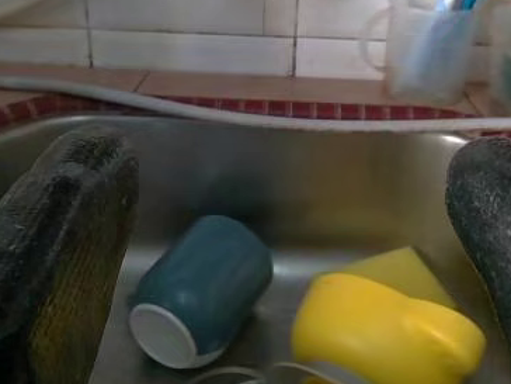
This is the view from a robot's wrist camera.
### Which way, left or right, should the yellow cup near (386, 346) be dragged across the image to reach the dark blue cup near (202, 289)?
Left.

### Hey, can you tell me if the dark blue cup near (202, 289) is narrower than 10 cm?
Yes.

